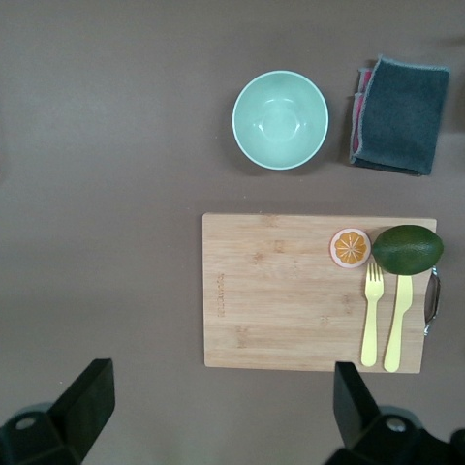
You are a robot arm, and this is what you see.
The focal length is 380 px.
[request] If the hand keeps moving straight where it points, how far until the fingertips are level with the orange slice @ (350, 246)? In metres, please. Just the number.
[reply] 0.371
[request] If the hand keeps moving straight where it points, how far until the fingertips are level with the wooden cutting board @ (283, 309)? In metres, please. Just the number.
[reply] 0.389
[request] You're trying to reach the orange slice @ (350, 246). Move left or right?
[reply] right
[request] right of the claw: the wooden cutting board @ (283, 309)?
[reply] Yep.
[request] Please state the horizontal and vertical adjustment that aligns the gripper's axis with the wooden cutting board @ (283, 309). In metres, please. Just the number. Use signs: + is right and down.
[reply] [0.061, 0.099]
